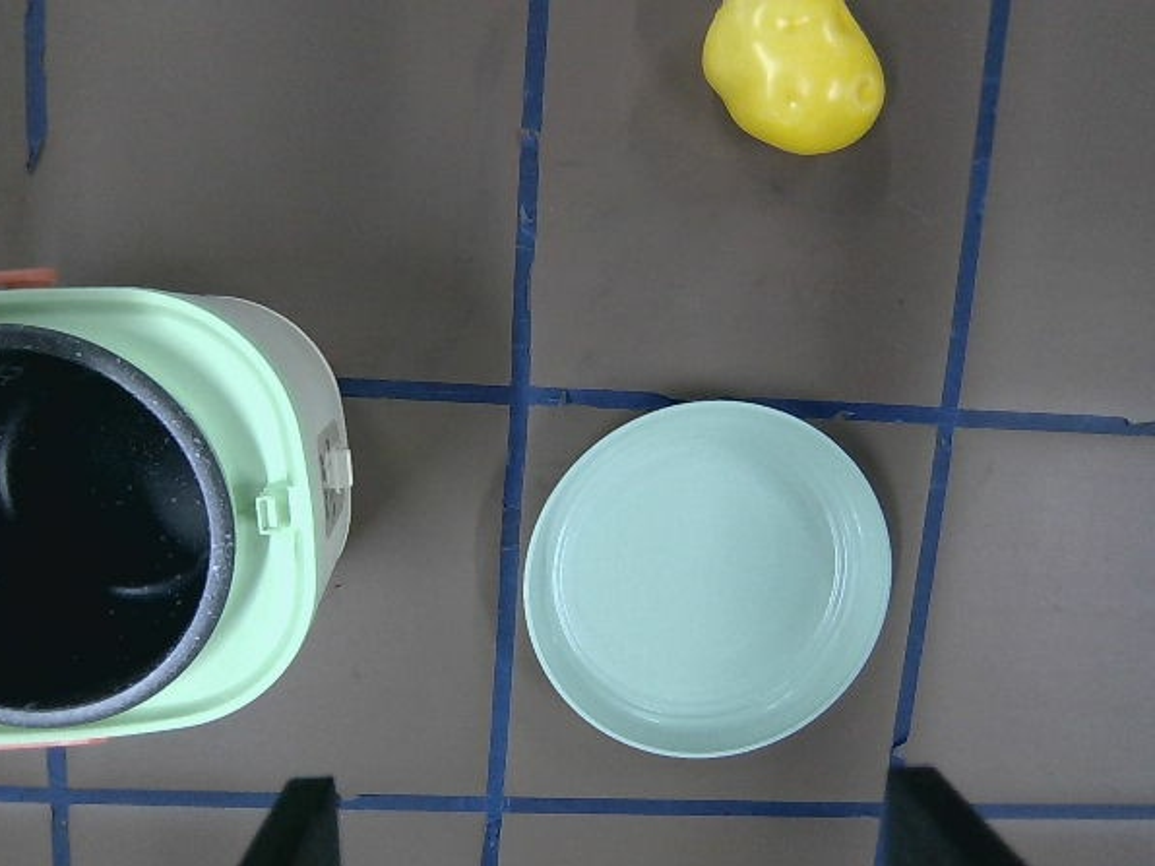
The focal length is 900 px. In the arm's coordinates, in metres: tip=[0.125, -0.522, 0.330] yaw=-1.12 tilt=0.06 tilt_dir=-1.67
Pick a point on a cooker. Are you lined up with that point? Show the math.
Cooker: pixel (285, 415)
Where the gripper would land: (529, 494)
Gap right in the image ≈ -0.091 m
Gap up in the image ≈ 0.057 m
Image right, in the arm's axes = (cos(yaw), sin(yaw)) = (cos(-1.12), sin(-1.12)) = (0.436, -0.900)
Image up, in the arm's axes = (-sin(yaw), cos(yaw)) = (0.900, 0.436)
Move = gap right × image right + gap up × image up = -0.091 × (0.436, -0.900) + 0.057 × (0.900, 0.436) = (0.012, 0.107) m
New position = tip + move = (0.125, -0.522) + (0.012, 0.107) = (0.137, -0.415) m
Length of the move = √(0.012² + 0.107²) = 0.108 m
Lined up (within 0.02 m)? 0.108 ≥ 0.02, so no
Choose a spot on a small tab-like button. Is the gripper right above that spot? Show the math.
Small tab-like button: pixel (336, 471)
Where the gripper would land: (529, 494)
Gap right in the image ≈ -0.086 m
Gap up in the image ≈ 0.028 m
Image right, in the arm's axes = (cos(yaw), sin(yaw)) = (cos(-1.12), sin(-1.12)) = (0.436, -0.900)
Image up, in the arm's axes = (-sin(yaw), cos(yaw)) = (0.900, 0.436)
Move = gap right × image right + gap up × image up = -0.086 × (0.436, -0.900) + 0.028 × (0.900, 0.436) = (-0.012, 0.090) m
New position = tip + move = (0.125, -0.522) + (-0.012, 0.090) = (0.113, -0.432) m
Length of the move = √((-0.012)² + 0.090²) = 0.091 m
Lined up (within 0.02 m)? 0.091 ≥ 0.02, so no
